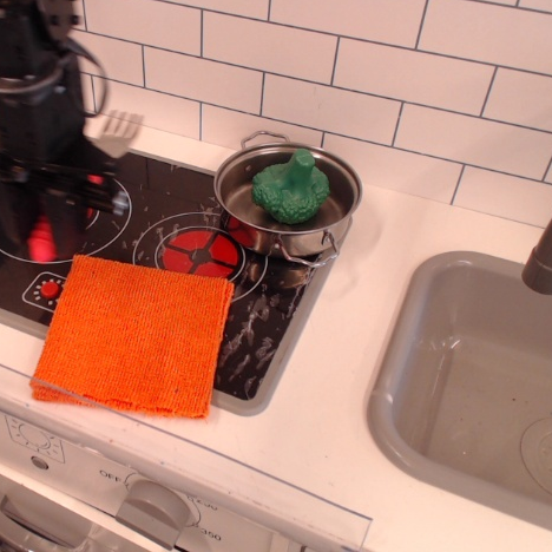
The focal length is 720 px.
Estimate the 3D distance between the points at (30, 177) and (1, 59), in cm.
7.4
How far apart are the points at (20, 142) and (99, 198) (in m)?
0.050
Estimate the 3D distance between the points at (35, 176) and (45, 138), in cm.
3.5
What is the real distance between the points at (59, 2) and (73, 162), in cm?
7.8
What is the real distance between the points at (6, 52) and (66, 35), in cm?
3.2
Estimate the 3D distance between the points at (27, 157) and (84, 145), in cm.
3.0
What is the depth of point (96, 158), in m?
0.372
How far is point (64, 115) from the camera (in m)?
0.374
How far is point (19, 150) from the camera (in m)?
0.371
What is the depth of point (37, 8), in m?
0.326
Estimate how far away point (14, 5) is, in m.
0.323
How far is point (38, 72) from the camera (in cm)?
33.8
